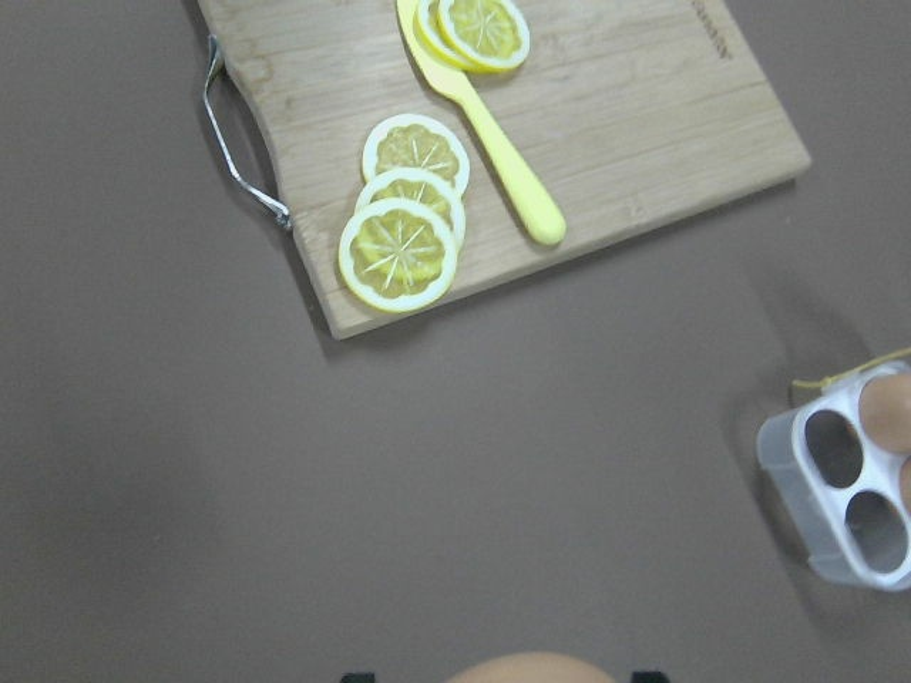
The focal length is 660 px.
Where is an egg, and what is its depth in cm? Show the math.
Position in the image: (887, 394)
Edge pixels: (884, 376), (884, 448)
Apparent size = 448 - 376 = 72 px
Physical size ≈ 3.8 cm
Depth = focal length · physical size / apparent size = 660 · 3.8 / 72 = 34.8 cm
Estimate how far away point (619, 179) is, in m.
0.37
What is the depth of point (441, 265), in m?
0.32
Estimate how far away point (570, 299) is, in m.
0.36
